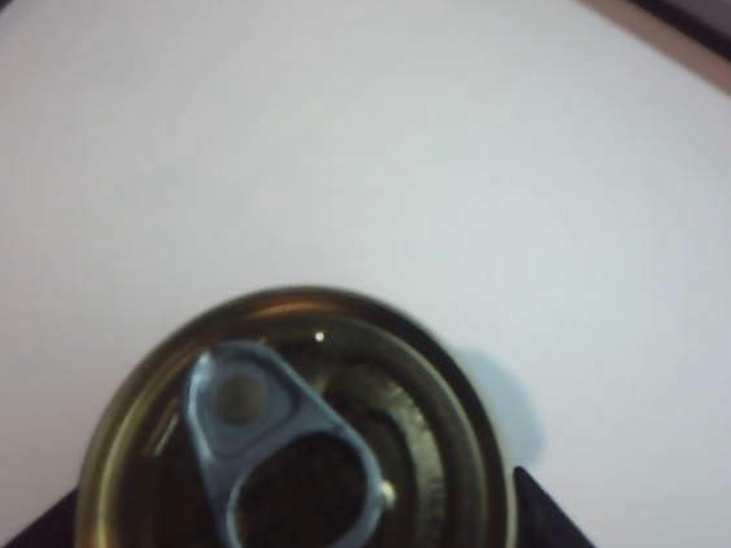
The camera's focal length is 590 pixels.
Q: Given the spot at pixel x=226, y=389 and the spot at pixel x=21, y=155, return the one closer to the camera.
A: spot at pixel x=226, y=389
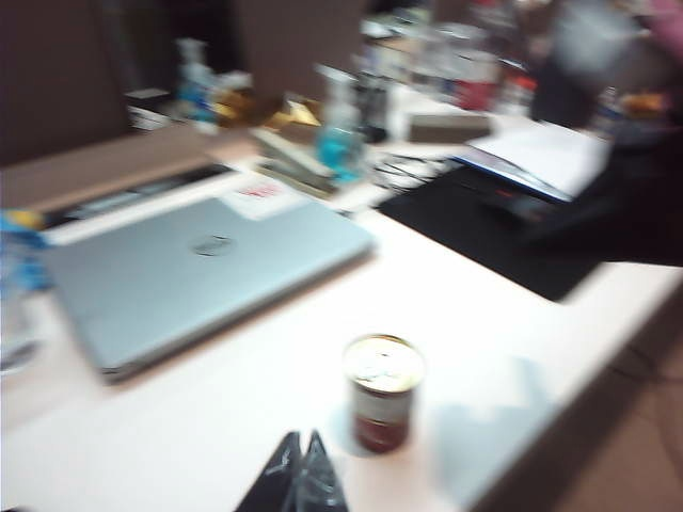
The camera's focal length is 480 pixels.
Q: Given the spot at pixel x=658, y=32 and the spot at pixel x=304, y=37, return the one closer to the camera.
A: spot at pixel x=658, y=32
